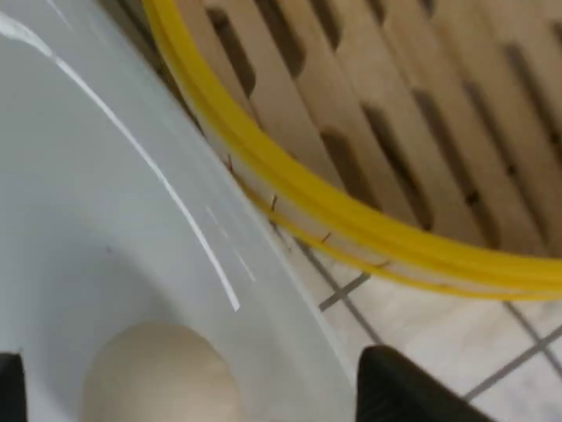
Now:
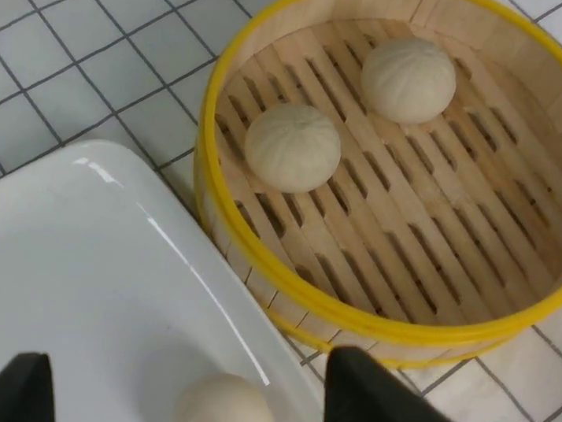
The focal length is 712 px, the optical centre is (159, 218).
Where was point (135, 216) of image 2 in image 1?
[62, 55]
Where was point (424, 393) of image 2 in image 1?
[556, 327]
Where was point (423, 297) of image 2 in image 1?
out of view
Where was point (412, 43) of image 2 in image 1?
out of view
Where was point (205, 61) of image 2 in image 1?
out of view
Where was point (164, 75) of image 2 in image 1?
out of view
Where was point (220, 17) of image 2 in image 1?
out of view
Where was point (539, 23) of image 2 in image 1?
out of view
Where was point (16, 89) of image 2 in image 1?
out of view
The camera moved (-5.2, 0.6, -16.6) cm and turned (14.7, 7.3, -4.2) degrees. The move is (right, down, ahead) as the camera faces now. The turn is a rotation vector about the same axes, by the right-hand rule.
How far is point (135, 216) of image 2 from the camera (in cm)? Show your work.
Match in image 1: (62, 55)
Lens distortion: small
Corrected for the turn = (62, 55) rotated by (-14.7, -7.3, 4.2) degrees = (-23, 229)
Parallax in x = -23 - 135 = -158 px
Pixels from centre = -23 - 159 = -182 px
Depth = (focal length * move right - pixels from centre * move ahead) / parallax = (712 * (-5.2) - (-182) * (-16.6)) / (-158) = (-3702.4 - 3021.2) / (-158) = -6723.6 / (-158) = 42.6 cm
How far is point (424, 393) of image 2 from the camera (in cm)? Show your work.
Match in image 1: (556, 327)
Lens distortion: small
Corrected for the turn = (556, 327) rotated by (-14.7, -7.3, 4.2) degrees = (454, 540)
Parallax in y = 540 - 393 = 147 px
Pixels from centre = 540 - 218 = 322 px
Depth = (focal length * move down - pixels from centre * move ahead) / parallax = (712 * 0.6 - 322 * (-16.6)) / 147 = (427.2 - (-5345.2)) / 147 = 5772.4 / 147 = 39.3 cm
